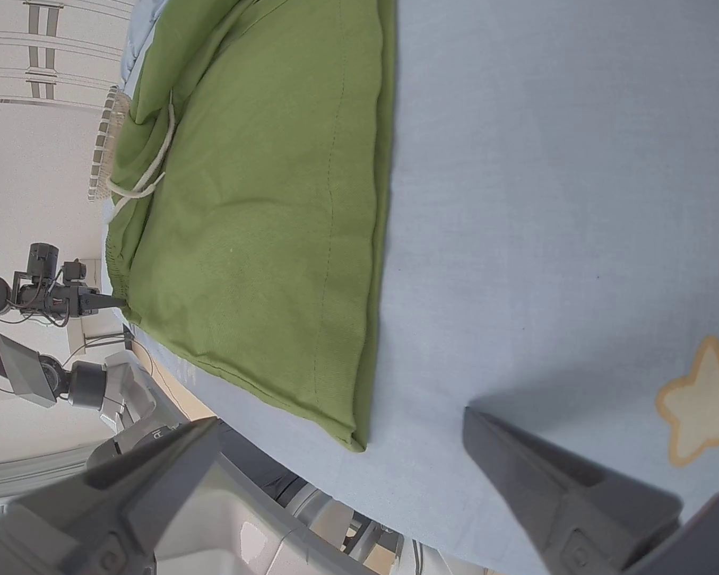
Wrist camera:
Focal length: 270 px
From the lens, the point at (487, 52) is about 75 mm away.
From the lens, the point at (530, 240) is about 76 mm away.
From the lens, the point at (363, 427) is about 114 mm away.
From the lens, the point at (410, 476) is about 103 mm away.
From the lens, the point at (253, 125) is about 146 mm away.
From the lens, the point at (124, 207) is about 250 mm away.
